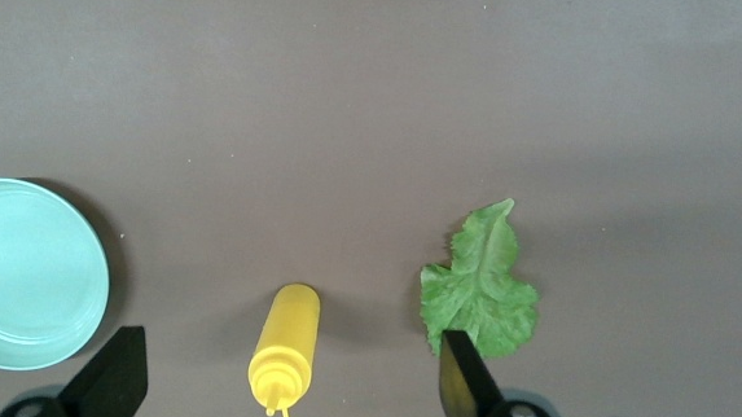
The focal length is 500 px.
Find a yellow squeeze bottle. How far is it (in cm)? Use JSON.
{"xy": [280, 371], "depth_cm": 36.2}
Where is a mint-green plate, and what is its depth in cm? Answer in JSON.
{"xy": [9, 263], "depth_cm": 51.1}
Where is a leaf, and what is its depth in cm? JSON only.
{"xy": [475, 298], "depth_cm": 48.8}
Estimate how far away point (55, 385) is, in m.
0.534
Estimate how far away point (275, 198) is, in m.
0.495
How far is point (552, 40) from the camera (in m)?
0.463
